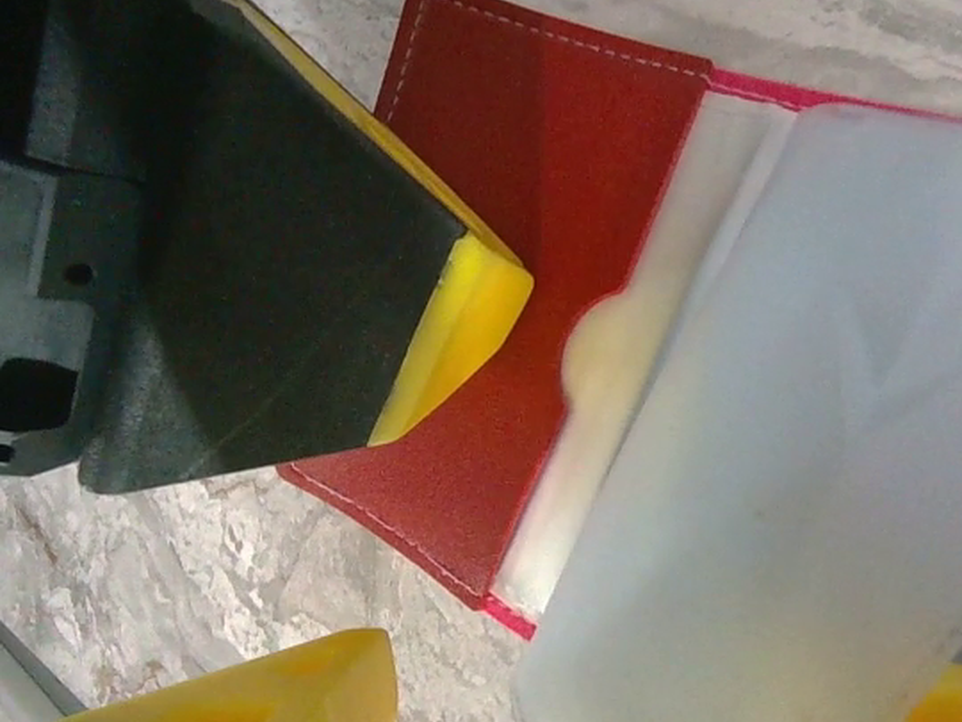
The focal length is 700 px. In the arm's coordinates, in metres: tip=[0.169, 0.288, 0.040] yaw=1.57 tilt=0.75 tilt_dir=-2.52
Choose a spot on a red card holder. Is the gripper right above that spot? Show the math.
Red card holder: at (547, 118)
Spot straight below the gripper: (653, 626)
Error right in the picture ≈ -0.015 m
Error up in the picture ≈ 0.091 m
Picture right, in the arm's axes = (cos(yaw), sin(yaw)) = (cos(1.57), sin(1.57)) = (0.001, 1.000)
Picture up, in the arm's axes = (-sin(yaw), cos(yaw)) = (-1.000, 0.001)
Move = error right · picture right + error up · picture up = -0.015 · (0.001, 1.000) + 0.091 · (-1.000, 0.001) = (-0.091, -0.015) m
New position = tip + move = (0.169, 0.288) + (-0.091, -0.015) = (0.078, 0.273) m
Length of the move = √((-0.091)² + (-0.015)²) = 0.092 m
Lined up (within 0.02 m)? 0.092 ≥ 0.02, so no
